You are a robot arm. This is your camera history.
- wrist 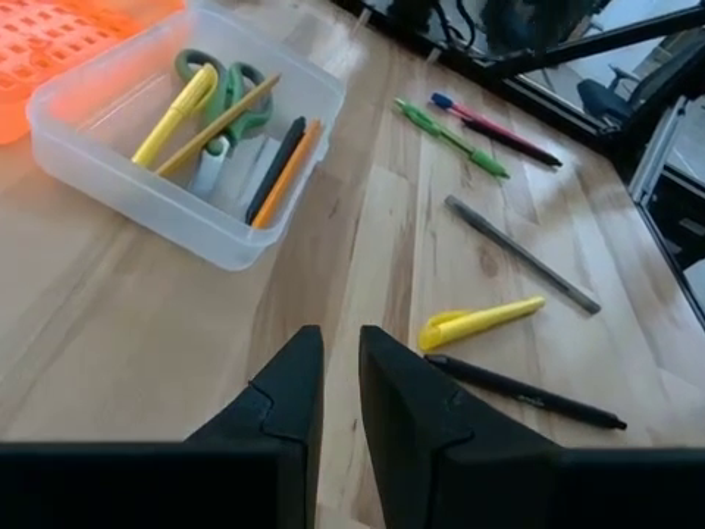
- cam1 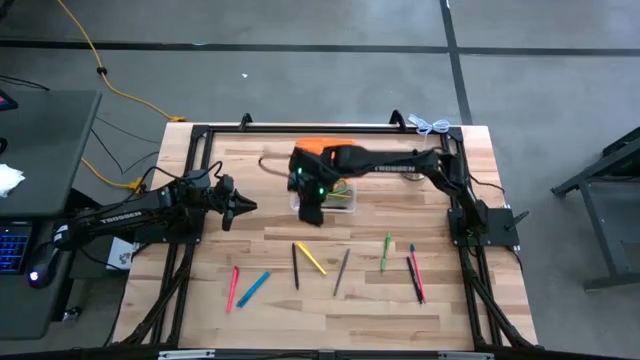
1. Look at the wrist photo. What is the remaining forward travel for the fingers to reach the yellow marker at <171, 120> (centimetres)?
Roughly 20.2 cm
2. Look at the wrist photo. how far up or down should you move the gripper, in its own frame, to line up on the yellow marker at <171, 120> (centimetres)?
4.2 cm up
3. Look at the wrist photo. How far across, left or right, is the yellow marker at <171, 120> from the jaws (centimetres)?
9.0 cm to the left
